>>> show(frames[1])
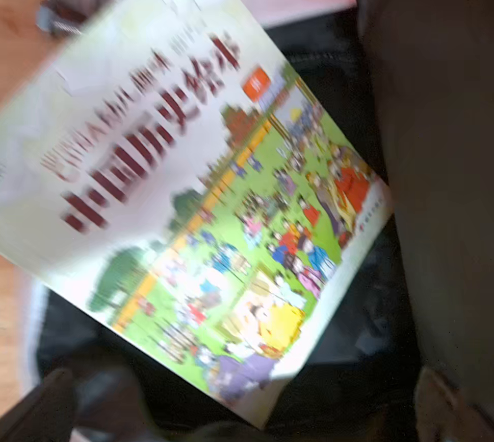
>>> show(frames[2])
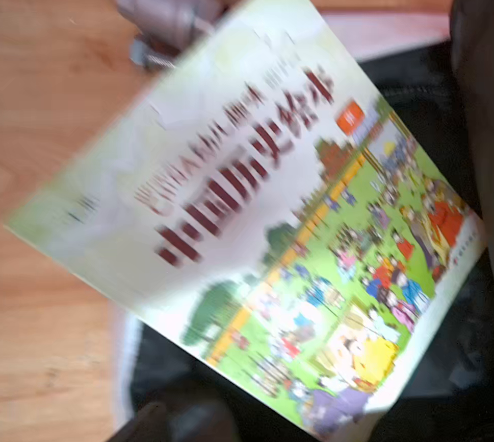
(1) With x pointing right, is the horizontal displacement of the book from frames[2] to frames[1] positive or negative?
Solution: Negative.
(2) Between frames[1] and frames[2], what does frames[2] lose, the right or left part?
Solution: Right.
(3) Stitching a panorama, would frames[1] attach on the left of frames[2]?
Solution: No.
